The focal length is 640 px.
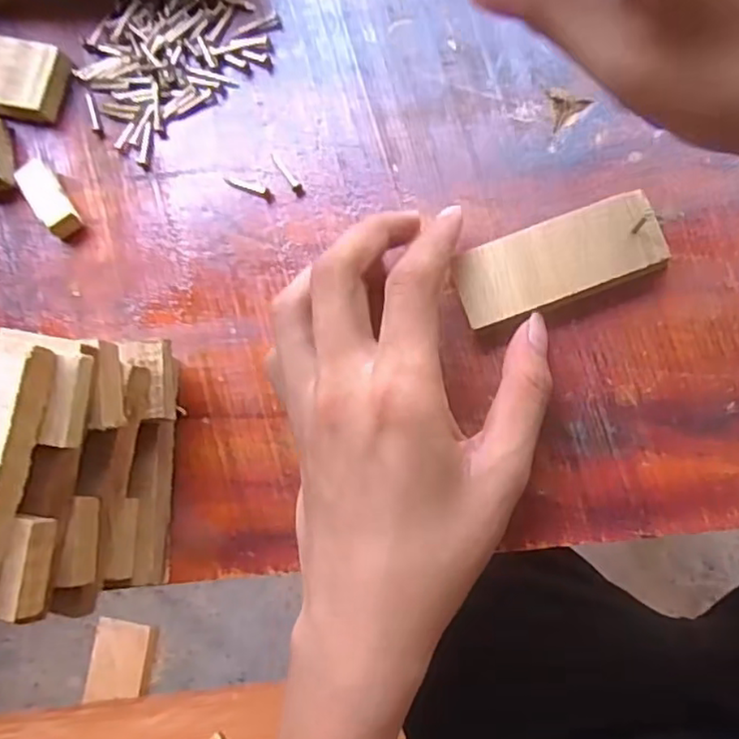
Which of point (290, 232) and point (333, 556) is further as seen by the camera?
point (290, 232)

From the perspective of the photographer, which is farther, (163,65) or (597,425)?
(163,65)

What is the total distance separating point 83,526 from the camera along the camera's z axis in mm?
248

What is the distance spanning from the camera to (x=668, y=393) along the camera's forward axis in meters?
0.25

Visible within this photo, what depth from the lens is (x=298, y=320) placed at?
9.63 inches

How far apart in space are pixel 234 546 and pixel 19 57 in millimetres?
254

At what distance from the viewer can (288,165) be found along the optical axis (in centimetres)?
31.0

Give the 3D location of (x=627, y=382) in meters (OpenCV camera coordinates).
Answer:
(0.107, 0.006, 0.252)

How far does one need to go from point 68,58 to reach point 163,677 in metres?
1.15

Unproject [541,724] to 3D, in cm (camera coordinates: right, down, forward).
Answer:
(11.9, 24.6, 40.4)

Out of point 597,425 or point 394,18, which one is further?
point 394,18

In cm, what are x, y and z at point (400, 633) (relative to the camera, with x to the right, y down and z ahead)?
(1.1, 9.2, 21.3)

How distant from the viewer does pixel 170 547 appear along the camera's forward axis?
11.14 inches

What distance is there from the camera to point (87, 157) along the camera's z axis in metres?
0.34

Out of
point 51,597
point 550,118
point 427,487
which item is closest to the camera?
point 427,487

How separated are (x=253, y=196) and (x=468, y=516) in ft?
0.59

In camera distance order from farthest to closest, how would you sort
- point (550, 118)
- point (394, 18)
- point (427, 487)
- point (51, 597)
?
point (394, 18), point (550, 118), point (51, 597), point (427, 487)

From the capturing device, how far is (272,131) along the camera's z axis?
0.32 meters

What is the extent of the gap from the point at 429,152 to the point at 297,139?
0.06 m

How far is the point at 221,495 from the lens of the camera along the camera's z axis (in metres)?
0.28

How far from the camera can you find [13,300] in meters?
0.33

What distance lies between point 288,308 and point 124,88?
16.6 centimetres

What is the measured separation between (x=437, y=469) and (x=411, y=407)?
0.02 metres
